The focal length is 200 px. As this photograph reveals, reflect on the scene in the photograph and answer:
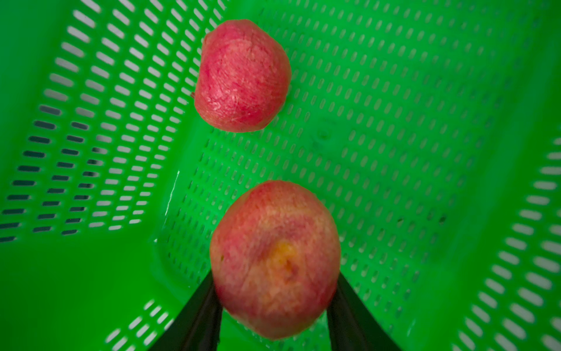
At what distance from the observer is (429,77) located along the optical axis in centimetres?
12.1

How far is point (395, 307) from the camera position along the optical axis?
0.12m

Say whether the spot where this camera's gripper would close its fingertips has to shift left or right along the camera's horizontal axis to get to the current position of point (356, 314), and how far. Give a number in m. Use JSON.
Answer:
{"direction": "right", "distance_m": 0.027}

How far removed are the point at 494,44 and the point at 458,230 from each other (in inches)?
4.06

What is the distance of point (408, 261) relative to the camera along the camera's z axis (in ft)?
0.38

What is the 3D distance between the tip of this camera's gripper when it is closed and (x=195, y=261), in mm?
86

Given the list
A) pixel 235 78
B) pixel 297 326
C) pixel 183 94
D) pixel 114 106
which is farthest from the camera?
pixel 183 94

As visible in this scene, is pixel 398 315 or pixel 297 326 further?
pixel 398 315

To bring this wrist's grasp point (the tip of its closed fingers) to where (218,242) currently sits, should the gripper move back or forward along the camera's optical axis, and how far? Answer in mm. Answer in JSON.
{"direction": "back", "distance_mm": 17}

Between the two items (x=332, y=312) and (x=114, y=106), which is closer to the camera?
(x=332, y=312)

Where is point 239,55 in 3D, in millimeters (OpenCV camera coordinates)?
(-16, -49, 91)

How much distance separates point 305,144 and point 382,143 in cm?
4.9

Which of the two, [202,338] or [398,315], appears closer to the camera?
[202,338]

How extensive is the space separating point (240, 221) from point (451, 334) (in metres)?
0.13

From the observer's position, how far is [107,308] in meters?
0.13

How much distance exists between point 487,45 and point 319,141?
0.356 ft

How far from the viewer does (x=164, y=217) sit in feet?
0.53

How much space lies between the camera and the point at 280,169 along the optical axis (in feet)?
0.46

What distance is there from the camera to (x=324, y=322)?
0.13 metres

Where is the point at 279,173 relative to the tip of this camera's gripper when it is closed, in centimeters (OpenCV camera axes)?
(0.3, -4.8, 4.5)

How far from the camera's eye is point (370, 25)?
0.13 meters

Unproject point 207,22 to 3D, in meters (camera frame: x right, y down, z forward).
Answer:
(-0.047, -0.095, 0.138)

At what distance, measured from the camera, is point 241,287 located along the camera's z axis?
69 millimetres

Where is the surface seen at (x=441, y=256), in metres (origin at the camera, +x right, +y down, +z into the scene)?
(0.096, 0.047, 0.113)

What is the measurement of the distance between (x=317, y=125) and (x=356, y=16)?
7.3 centimetres

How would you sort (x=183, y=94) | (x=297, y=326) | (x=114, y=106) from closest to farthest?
(x=297, y=326) → (x=114, y=106) → (x=183, y=94)

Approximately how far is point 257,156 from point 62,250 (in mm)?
130
